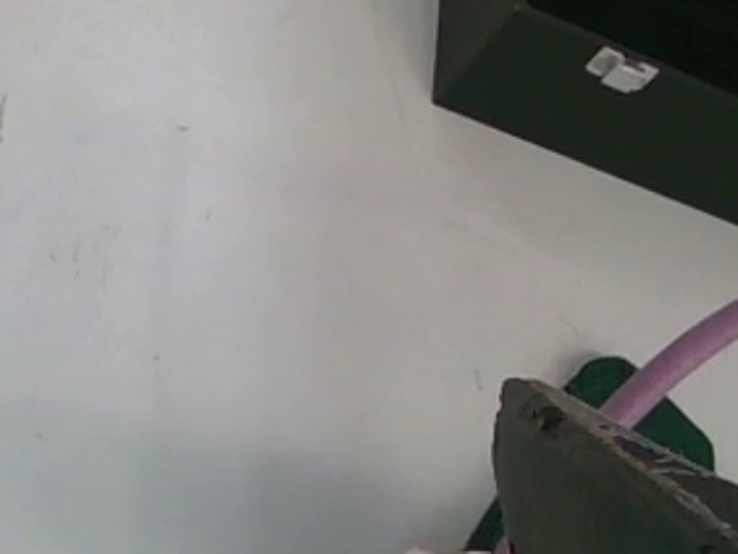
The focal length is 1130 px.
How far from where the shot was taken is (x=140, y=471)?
422 millimetres

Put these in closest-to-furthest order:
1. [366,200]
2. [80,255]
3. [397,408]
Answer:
[80,255]
[397,408]
[366,200]

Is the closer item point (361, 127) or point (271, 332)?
point (271, 332)

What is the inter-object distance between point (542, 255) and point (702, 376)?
0.328 ft

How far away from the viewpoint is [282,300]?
490 millimetres

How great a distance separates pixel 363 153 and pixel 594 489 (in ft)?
1.455

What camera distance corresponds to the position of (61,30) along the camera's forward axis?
50.3 cm

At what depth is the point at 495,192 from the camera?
22.96 inches

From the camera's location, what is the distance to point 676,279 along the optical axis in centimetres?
61.4

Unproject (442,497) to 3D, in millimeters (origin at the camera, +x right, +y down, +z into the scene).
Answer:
(28, 92, 482)

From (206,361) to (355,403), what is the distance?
68 mm

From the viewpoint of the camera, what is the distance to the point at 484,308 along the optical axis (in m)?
0.543

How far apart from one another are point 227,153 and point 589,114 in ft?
0.625

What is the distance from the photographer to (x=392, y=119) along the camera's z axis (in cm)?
57.5

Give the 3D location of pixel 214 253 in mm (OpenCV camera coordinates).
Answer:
(-68, -10, 486)

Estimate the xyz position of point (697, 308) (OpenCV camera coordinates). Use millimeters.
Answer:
(163, 16, 611)

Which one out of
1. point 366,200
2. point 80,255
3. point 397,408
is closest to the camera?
point 80,255

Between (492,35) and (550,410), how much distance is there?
17.20 inches

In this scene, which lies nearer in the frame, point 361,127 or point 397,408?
point 397,408

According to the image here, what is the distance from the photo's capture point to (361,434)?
1.567ft

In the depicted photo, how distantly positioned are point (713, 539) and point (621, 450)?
0.079 feet

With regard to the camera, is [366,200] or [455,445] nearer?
[455,445]

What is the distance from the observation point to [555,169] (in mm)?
614
